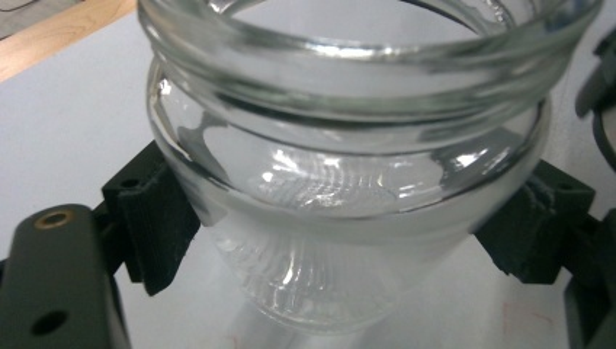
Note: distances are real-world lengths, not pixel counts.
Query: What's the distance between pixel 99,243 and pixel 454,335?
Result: 162 millimeters
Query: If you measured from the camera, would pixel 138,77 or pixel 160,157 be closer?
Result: Pixel 160,157
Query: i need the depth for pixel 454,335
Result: 157 millimeters
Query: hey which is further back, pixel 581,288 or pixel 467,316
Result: Pixel 467,316
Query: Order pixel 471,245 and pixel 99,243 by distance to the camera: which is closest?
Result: Pixel 99,243
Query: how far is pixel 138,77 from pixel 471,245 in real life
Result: 277 millimeters
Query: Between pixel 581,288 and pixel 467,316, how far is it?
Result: 109 millimeters
